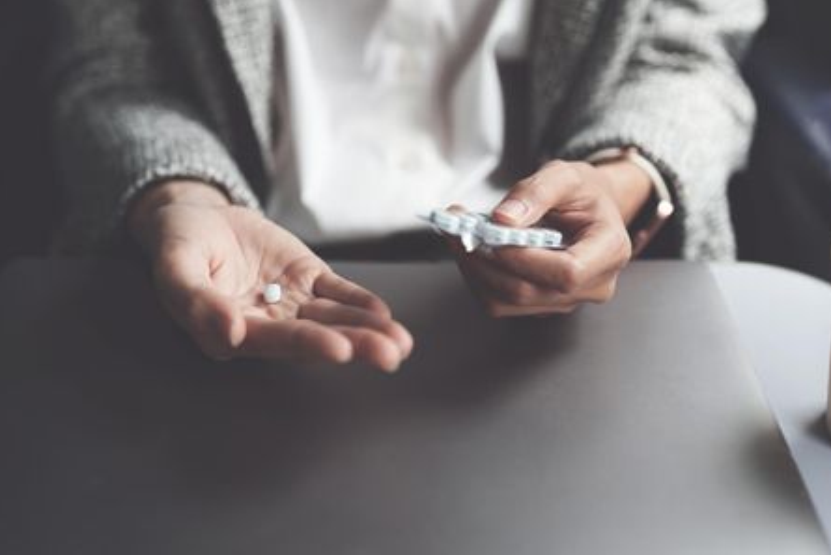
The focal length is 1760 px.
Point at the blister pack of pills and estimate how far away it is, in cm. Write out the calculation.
Pixel: (492, 232)
Endpoints: (421, 217), (564, 243)
Apparent size = sqrt((564 - 421)**2 + (243 - 217)**2) = 145 px
Physical size ~ 8.3 cm
Distance = focal length * physical size / apparent size = 1760 * 8.3 / 145 = 100.7 cm
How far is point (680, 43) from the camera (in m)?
1.281
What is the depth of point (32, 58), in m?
1.441
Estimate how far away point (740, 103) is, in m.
1.280
